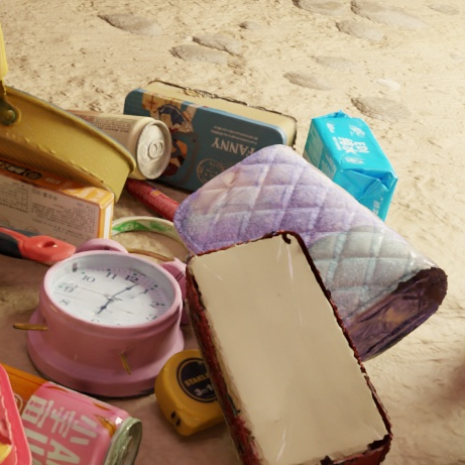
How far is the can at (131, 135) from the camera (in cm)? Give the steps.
Edge pixels: (69, 110), (167, 167)
True size ~ 10.8 cm
Apparent size = sqrt((167 - 69)**2 + (167 - 110)**2) = 113 px
Focal length ~ 930 px
Depth = focal length * true size / apparent size = 930 * 10.8 / 113 = 88.9 cm
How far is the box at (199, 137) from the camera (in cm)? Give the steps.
Edge pixels: (125, 99), (295, 146)
True size ~ 17.2 cm
Apparent size = sqrt((295 - 125)**2 + (146 - 99)**2) = 176 px
Depth = focal length * true size / apparent size = 930 * 17.2 / 176 = 90.9 cm
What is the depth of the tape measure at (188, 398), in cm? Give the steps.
Edge pixels: (172, 355), (199, 432)
True size ~ 5.6 cm
Apparent size = sqrt((199 - 172)**2 + (432 - 355)**2) = 82 px
Depth = focal length * true size / apparent size = 930 * 5.6 / 82 = 63.5 cm
